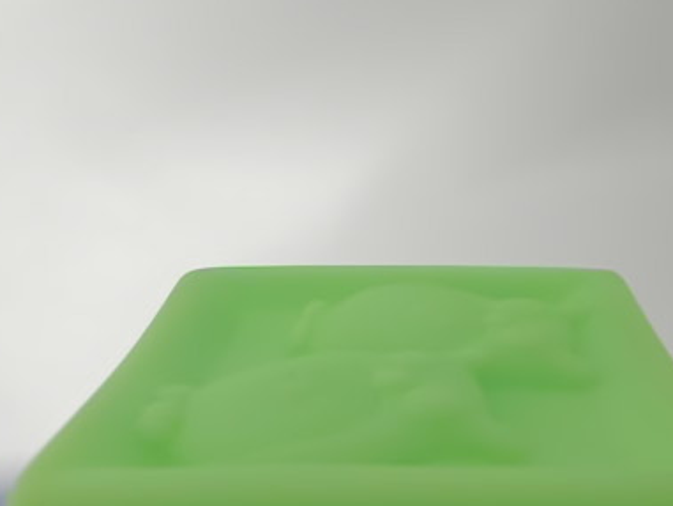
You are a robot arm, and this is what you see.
<question>How far away from the viewer does pixel (378, 92) sit? Answer in inches.</question>
<answer>It's roughly 8.8 inches from the lens.</answer>
<question>How much distance separates the camera from pixel (315, 156)? Answer in inches.</question>
<answer>9.1 inches, roughly.</answer>
<question>What's the depth of pixel (92, 360) in this frame? Answer in inches.</question>
<answer>Roughly 9.8 inches from the viewpoint.</answer>
<question>Measure the straight-line distance from pixel (92, 360) to pixel (295, 232). Answer in inches.</question>
<answer>Roughly 2.6 inches in a straight line.</answer>
